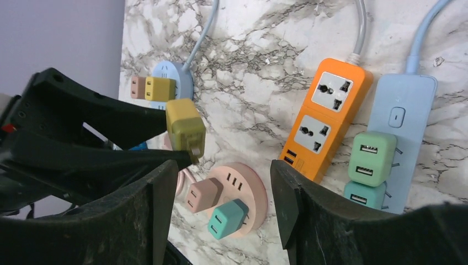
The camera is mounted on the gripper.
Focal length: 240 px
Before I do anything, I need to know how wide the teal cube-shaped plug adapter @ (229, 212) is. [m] 0.059 m
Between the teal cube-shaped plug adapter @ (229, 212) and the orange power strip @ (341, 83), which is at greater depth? the teal cube-shaped plug adapter
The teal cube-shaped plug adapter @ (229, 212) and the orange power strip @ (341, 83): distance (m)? 0.202 m
